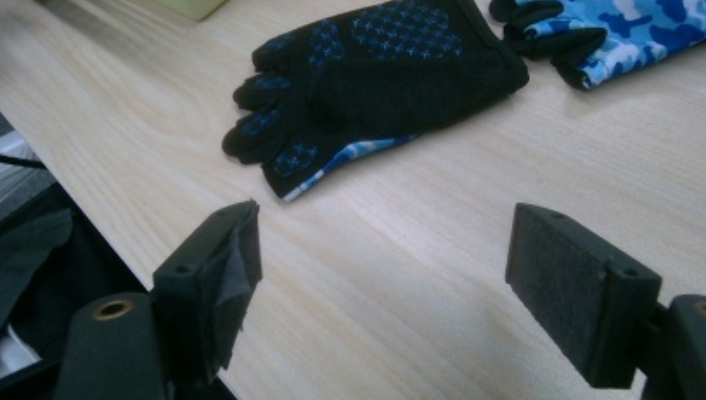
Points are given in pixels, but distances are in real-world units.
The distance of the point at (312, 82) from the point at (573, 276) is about 13.3 centimetres.
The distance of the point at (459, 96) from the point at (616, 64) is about 6.0 centimetres.
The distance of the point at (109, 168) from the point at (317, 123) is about 10.7 centimetres.
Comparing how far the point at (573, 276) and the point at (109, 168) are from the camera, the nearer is the point at (573, 276).
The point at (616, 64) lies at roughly 14.4 centimetres from the camera.
